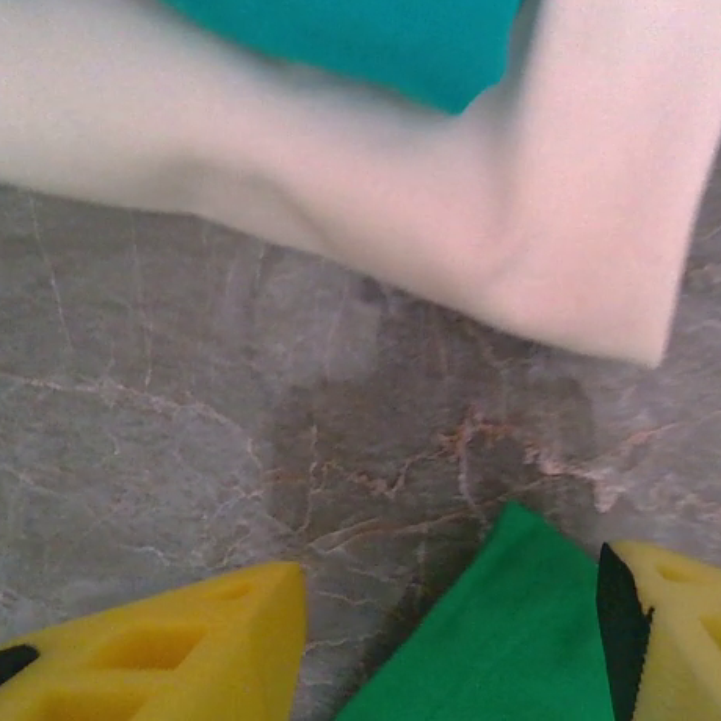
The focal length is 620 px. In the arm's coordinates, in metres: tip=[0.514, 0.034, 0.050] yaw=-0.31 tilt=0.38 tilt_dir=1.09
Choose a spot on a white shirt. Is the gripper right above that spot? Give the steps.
White shirt: pixel (576, 204)
Where the gripper would land: (441, 504)
Error right in the image ≈ 0.023 m
Error up in the image ≈ 0.057 m
Image right, in the arm's axes = (cos(yaw), sin(yaw)) = (cos(-0.31), sin(-0.31)) = (0.952, -0.305)
Image up, in the arm's axes = (-sin(yaw), cos(yaw)) = (0.305, 0.952)
Move = error right × image right + error up × image up = 0.023 × (0.952, -0.305) + 0.057 × (0.305, 0.952) = (0.039, 0.047) m
Target = tip + move = (0.514, 0.034) + (0.039, 0.047) = (0.553, 0.081) m
Length of the move = √(0.039² + 0.047²) = 0.061 m
Lined up (within 0.02 m)? 0.061 ≥ 0.02, so no
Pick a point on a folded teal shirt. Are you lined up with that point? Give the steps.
Folded teal shirt: pixel (340, 16)
Where the gripper would land: (441, 504)
Error right in the image ≈ -0.014 m
Error up in the image ≈ 0.083 m
Image right, in the arm's axes = (cos(yaw), sin(yaw)) = (cos(-0.31), sin(-0.31)) = (0.952, -0.305)
Image up, in the arm's axes = (-sin(yaw), cos(yaw)) = (0.305, 0.952)
Move = error right × image right + error up × image up = -0.014 × (0.952, -0.305) + 0.083 × (0.305, 0.952) = (0.012, 0.083) m
Target = tip + move = (0.514, 0.034) + (0.012, 0.083) = (0.526, 0.117) m
Length of the move = √(0.012² + 0.083²) = 0.084 m
Lined up (within 0.02 m)? 0.084 ≥ 0.02, so no
